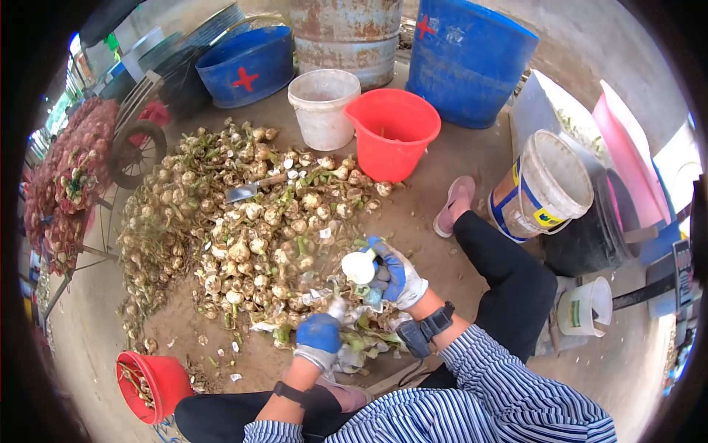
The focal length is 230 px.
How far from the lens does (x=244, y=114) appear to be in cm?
98.8

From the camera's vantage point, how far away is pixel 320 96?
833 mm

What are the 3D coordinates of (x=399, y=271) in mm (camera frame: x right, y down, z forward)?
(60, 65, 365)

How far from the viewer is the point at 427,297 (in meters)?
0.356

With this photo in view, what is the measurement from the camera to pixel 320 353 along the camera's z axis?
0.337m

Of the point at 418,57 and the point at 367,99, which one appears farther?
the point at 418,57

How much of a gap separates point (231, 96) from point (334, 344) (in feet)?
4.037

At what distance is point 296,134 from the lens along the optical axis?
907 millimetres

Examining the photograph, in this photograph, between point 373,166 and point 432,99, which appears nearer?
point 373,166

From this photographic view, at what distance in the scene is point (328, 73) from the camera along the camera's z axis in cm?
72.9

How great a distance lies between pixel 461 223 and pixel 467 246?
7.8 cm

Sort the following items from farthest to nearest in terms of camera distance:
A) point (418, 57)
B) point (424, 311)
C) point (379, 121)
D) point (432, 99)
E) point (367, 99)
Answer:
point (432, 99)
point (418, 57)
point (379, 121)
point (367, 99)
point (424, 311)

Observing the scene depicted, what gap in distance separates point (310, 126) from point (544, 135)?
850mm

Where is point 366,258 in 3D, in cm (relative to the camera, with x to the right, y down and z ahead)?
(0.5, 4.2, 36.2)

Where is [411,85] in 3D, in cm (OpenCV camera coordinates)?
(25.6, -78.2, 101.4)

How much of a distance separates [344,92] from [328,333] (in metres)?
0.865

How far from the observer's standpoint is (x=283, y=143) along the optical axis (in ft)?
2.930

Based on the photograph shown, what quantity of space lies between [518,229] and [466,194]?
0.779 ft

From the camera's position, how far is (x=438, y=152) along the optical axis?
88.8 cm

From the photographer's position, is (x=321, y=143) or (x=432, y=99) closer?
(x=321, y=143)

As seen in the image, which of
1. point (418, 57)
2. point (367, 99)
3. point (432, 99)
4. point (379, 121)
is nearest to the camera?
point (367, 99)

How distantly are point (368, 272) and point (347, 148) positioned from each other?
65.9cm

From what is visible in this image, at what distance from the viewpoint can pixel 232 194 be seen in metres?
0.743
